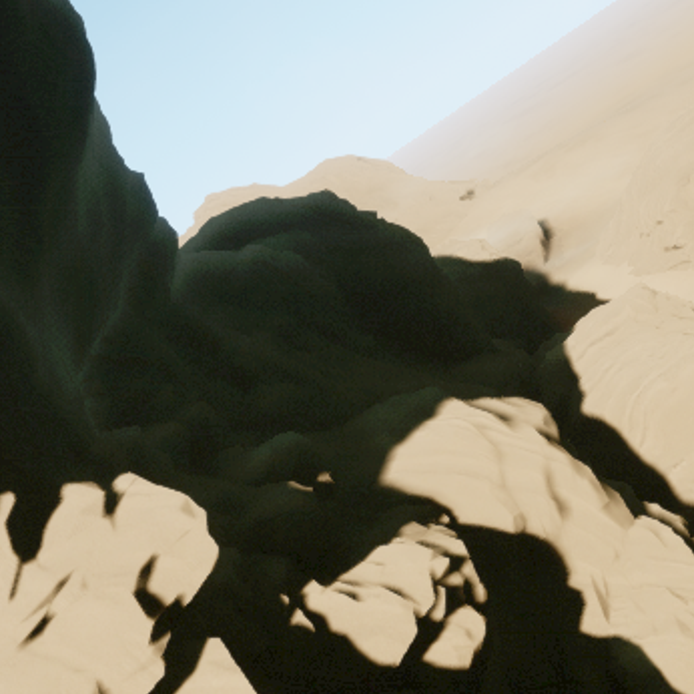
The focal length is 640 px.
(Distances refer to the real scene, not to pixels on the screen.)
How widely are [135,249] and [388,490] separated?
1513 centimetres

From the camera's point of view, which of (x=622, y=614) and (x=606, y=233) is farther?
(x=606, y=233)

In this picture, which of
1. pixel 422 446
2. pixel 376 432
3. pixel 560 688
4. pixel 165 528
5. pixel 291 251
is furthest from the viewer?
pixel 291 251

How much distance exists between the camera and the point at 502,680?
60.3 ft

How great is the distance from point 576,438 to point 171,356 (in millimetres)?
21274

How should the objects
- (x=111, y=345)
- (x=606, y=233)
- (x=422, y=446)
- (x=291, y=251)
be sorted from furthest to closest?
1. (x=606, y=233)
2. (x=291, y=251)
3. (x=111, y=345)
4. (x=422, y=446)

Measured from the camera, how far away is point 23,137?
1822 centimetres

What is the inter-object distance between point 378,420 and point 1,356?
13340 mm

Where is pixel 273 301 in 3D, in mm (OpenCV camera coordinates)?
(-3682, -2588, 35307)

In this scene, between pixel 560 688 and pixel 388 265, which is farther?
pixel 388 265

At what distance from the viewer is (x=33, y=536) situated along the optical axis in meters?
15.1

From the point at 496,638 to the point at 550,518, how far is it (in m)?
4.15

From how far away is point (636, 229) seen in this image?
191 ft

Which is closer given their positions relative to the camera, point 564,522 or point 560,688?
point 560,688

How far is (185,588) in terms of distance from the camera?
14237 millimetres

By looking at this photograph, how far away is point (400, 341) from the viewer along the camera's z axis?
4060 cm

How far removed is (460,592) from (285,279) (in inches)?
943

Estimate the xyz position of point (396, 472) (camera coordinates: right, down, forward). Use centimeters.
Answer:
(181, 415, 2228)

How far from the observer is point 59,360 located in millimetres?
19168

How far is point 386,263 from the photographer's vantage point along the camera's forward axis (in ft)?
141

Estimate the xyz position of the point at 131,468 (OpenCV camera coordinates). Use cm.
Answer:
(-518, 290, 1739)

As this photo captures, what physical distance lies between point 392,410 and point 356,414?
2.08 metres

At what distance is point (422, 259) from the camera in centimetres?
4497
